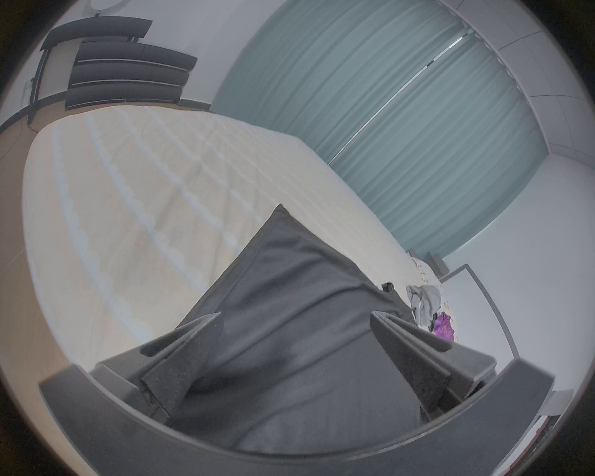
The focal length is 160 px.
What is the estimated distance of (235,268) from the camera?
18.5 centimetres

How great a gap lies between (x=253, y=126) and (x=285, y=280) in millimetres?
735

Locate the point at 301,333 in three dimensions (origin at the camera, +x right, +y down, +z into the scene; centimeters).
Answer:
(0.5, 11.9, 18.2)

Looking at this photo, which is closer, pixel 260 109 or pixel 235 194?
pixel 235 194

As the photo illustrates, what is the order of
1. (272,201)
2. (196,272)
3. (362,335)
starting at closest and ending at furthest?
(196,272) → (362,335) → (272,201)

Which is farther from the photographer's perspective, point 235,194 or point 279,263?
point 235,194

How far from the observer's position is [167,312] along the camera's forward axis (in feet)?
0.38

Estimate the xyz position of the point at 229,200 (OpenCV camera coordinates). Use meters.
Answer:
(-0.113, -0.063, 0.253)

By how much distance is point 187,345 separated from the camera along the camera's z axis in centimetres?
5.6

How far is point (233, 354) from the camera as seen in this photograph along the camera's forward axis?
0.398ft

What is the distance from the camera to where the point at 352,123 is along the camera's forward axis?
121.9 centimetres

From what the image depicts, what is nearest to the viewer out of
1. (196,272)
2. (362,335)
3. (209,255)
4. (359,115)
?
(196,272)

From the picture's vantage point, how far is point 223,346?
0.403 ft

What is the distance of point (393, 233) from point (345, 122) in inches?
47.64

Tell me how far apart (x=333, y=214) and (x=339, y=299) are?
0.33 meters

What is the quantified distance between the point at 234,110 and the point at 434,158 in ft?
7.04

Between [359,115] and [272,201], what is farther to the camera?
[359,115]

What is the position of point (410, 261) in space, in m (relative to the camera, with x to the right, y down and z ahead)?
(0.940, 0.196, 1.154)

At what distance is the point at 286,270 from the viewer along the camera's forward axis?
0.23 meters

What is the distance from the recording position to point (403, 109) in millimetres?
1003

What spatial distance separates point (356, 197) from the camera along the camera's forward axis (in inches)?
44.57

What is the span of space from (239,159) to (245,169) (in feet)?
0.14

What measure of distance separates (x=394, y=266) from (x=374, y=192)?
3.257 ft
